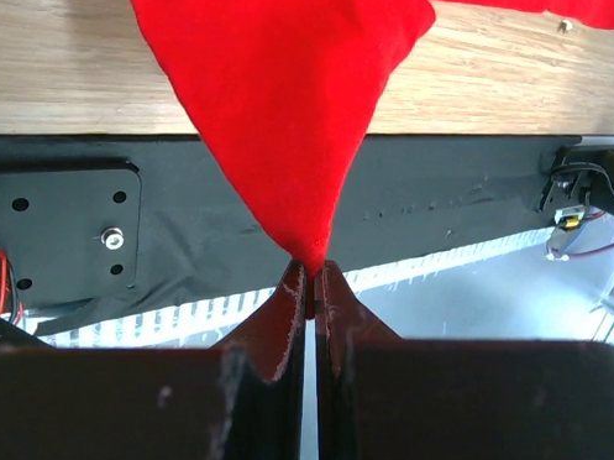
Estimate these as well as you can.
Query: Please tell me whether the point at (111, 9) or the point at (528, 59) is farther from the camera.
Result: The point at (528, 59).
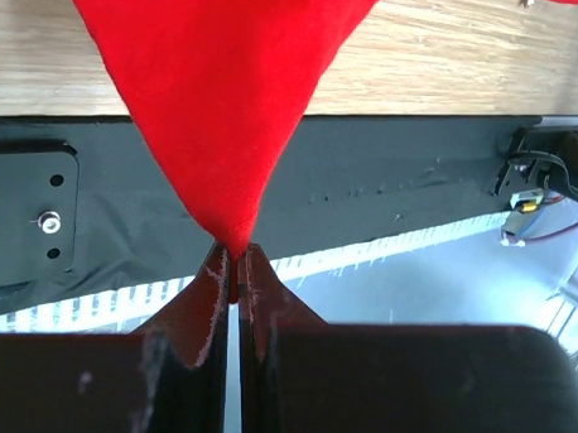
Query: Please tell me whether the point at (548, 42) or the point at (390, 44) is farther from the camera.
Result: The point at (548, 42).
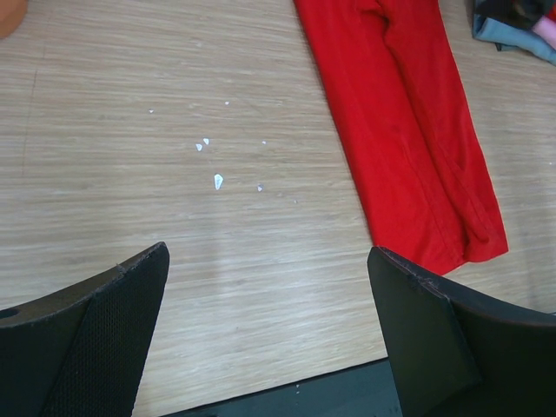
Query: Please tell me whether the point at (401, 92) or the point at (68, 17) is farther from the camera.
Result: The point at (401, 92).
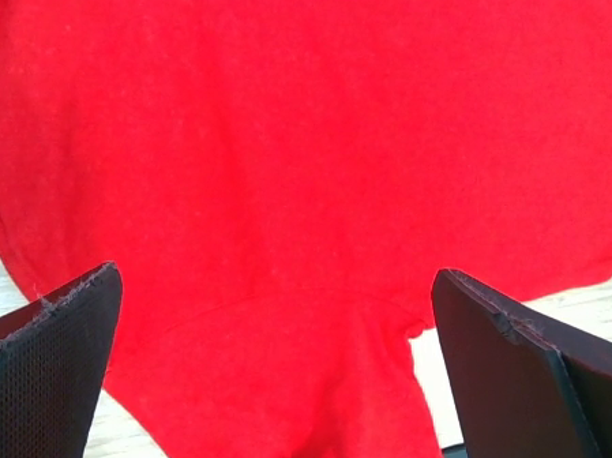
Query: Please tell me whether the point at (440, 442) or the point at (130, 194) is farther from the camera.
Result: The point at (440, 442).
